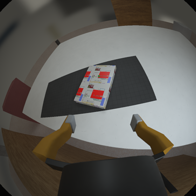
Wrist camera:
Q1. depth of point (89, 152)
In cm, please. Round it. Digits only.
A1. 79

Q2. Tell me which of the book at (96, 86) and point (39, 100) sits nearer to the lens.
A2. book at (96, 86)

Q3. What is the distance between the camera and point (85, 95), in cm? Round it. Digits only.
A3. 37

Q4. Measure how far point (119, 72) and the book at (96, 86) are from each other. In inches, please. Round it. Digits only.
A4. 6

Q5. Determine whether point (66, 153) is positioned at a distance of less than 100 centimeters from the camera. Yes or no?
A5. Yes.

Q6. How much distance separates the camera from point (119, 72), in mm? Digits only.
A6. 391

